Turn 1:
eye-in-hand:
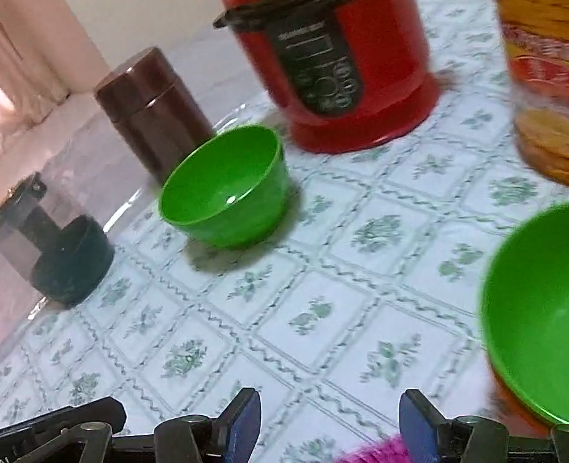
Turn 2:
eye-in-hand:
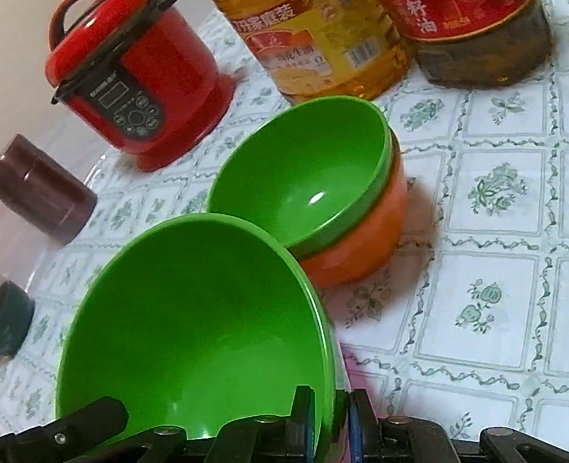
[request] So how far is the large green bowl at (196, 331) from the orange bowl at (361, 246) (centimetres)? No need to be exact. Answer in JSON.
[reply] {"estimate_cm": 14}
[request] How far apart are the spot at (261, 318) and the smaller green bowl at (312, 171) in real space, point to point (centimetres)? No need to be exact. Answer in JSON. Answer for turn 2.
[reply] {"estimate_cm": 23}
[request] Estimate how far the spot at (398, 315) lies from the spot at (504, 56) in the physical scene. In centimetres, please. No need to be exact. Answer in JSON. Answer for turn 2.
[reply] {"estimate_cm": 27}
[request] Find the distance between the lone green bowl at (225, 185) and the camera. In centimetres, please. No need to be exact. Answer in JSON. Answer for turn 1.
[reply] {"estimate_cm": 54}
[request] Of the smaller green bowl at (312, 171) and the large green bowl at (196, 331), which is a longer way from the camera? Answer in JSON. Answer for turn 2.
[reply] {"estimate": "smaller green bowl"}
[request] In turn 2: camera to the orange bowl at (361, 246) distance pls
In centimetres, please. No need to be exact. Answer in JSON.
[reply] {"estimate_cm": 30}
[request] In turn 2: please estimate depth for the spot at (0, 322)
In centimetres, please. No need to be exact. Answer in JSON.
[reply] {"estimate_cm": 62}
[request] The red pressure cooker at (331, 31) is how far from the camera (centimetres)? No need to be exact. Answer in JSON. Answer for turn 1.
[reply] {"estimate_cm": 43}
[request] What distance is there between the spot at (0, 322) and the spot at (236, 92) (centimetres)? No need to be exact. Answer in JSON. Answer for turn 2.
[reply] {"estimate_cm": 52}
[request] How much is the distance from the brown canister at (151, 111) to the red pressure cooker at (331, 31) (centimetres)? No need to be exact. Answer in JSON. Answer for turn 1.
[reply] {"estimate_cm": 27}
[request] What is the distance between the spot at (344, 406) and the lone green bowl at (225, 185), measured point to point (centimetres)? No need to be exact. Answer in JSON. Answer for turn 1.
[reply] {"estimate_cm": 31}
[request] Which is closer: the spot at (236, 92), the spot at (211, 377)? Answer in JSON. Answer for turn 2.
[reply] {"estimate": "spot at (211, 377)"}
